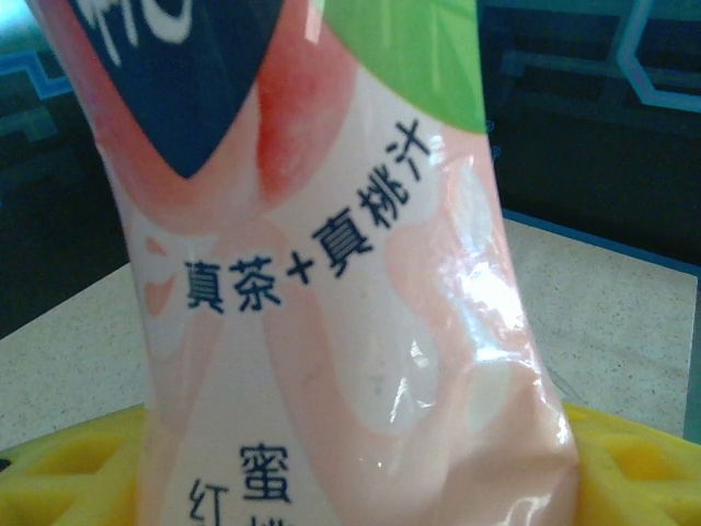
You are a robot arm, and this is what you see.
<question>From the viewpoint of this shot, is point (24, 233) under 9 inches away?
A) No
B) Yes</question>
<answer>A)</answer>
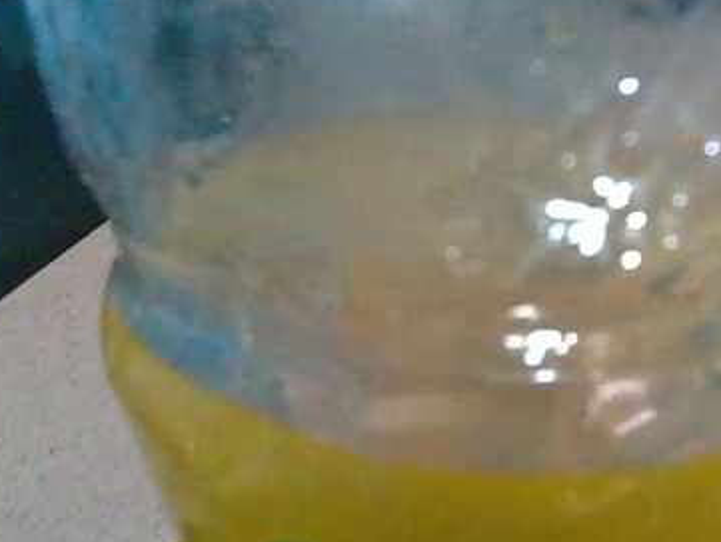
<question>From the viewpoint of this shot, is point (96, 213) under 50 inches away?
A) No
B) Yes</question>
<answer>B)</answer>
